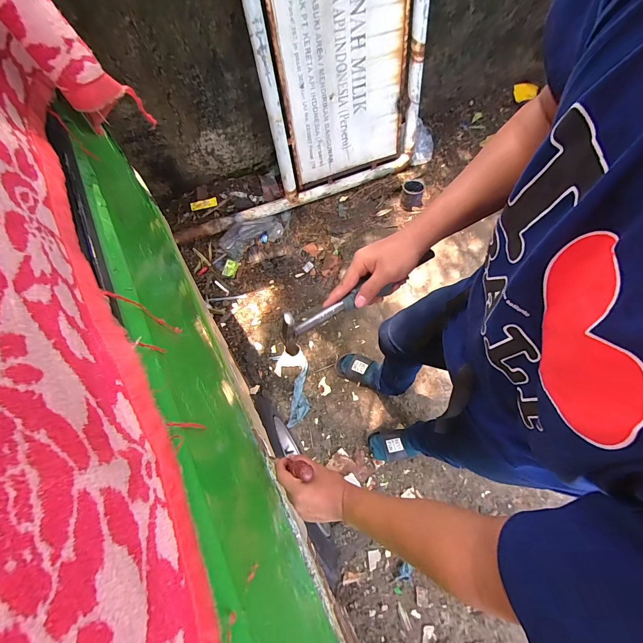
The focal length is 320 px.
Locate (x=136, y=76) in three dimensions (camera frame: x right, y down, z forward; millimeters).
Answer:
(-635, -842, 1110)

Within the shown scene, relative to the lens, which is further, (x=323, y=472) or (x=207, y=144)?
(x=207, y=144)

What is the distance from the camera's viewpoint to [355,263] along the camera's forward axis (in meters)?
0.428

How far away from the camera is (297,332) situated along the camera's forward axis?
429mm

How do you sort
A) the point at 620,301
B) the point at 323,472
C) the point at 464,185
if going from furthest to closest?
the point at 323,472 → the point at 464,185 → the point at 620,301

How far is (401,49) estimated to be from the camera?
124.0cm

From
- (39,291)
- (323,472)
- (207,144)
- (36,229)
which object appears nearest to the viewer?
(39,291)

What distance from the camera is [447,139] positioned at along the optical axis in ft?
5.531

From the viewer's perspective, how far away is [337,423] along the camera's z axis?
122.3 centimetres

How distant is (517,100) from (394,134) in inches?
34.00

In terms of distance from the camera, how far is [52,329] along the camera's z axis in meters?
0.267

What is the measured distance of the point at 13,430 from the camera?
0.626 feet

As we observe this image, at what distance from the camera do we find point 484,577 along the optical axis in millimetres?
287

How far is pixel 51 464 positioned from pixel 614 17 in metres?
0.424

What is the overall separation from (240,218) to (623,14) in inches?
55.58

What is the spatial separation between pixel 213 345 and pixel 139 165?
1112 millimetres

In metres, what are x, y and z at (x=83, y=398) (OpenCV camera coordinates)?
(-0.190, 0.061, 0.258)

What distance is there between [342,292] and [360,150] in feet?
4.271

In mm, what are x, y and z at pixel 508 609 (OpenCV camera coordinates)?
(157, 243, 272)

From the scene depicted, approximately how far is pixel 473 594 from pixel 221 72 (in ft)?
5.112

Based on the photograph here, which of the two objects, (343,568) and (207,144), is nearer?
(343,568)

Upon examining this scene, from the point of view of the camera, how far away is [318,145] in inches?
55.07

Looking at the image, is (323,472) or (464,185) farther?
(323,472)
